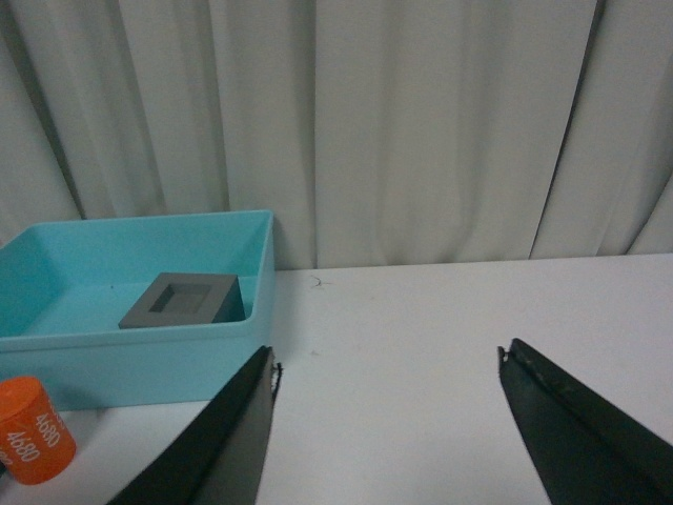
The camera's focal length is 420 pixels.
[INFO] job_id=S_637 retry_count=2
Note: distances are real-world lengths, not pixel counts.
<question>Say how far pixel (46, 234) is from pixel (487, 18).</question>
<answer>23.8 inches</answer>
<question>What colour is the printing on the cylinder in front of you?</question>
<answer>White</answer>
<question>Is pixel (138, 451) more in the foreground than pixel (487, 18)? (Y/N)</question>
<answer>Y</answer>
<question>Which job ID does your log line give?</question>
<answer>S_637</answer>
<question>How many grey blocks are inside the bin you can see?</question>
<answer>There is one grey block in the bin.</answer>
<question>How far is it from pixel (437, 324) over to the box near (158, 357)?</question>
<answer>12.4 inches</answer>
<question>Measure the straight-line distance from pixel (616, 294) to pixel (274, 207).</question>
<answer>18.6 inches</answer>
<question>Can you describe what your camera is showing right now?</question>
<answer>A white table stands in front of a pale grey curtain, with two dark gripper fingers reaching in from the bottom of the view. On the left is a light blue open bin holding a dark grey block with a square recess. An orange cylinder with white printing lies in front of the bin, partly cut off by the edge of the view.</answer>
